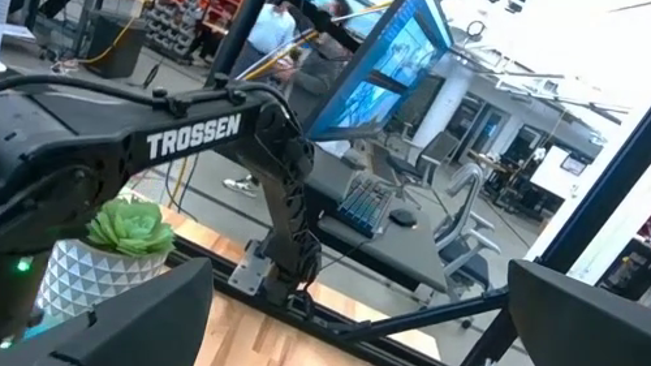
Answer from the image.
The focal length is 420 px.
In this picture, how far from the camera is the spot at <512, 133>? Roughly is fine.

around 4.7 m

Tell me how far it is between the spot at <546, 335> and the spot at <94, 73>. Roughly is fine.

around 4.4 m

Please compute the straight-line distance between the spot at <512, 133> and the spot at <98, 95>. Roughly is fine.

around 4.9 m

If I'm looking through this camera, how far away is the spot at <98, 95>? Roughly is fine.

around 0.3 m

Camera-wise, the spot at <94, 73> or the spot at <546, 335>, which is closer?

the spot at <546, 335>

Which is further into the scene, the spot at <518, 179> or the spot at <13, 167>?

the spot at <518, 179>

